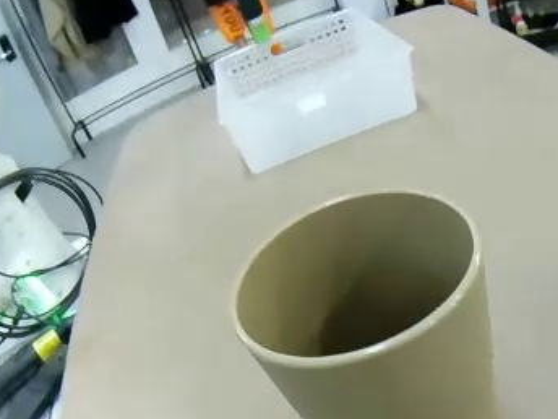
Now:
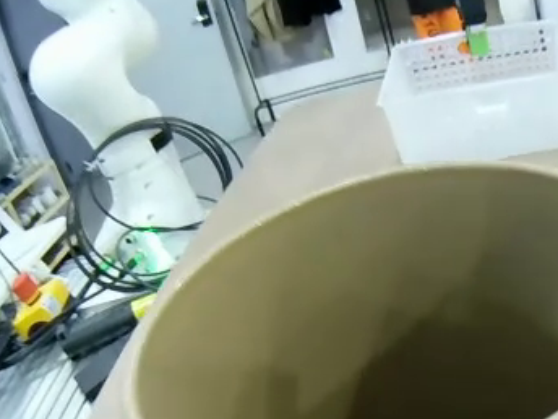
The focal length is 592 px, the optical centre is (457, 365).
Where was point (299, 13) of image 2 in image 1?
[98, 28]
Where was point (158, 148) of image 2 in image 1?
[23, 199]
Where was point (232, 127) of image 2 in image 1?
[55, 155]
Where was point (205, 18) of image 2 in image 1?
[8, 54]
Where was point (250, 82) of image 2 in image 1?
[62, 106]
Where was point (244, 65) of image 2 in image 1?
[53, 92]
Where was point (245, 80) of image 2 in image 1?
[57, 106]
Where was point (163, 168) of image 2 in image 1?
[30, 215]
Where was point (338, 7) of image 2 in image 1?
[134, 13]
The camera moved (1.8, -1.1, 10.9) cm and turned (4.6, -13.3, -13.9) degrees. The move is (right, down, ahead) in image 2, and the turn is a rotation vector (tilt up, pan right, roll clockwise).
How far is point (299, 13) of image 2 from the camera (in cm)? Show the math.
Match in image 1: (98, 28)
Lens distortion: too large to triangulate
Estimated depth ≈ 319.6 cm
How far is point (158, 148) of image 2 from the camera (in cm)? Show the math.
Match in image 1: (23, 199)
Lens distortion: too large to triangulate
Estimated depth ≈ 68.6 cm
